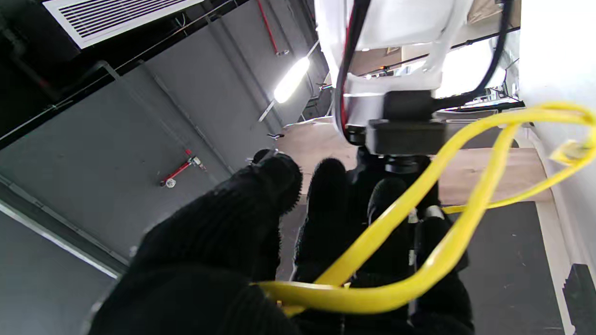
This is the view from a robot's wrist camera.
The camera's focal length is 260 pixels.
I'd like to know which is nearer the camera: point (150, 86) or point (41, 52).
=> That's point (41, 52).
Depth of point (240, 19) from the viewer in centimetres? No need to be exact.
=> Estimated at 291 centimetres.
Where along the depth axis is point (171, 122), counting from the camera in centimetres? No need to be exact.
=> Approximately 226 centimetres.
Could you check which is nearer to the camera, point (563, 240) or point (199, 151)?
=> Point (563, 240).
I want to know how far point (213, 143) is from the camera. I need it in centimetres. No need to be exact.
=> Looks like 257 centimetres.
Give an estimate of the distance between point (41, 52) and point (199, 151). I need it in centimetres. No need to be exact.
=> 122 centimetres or so.
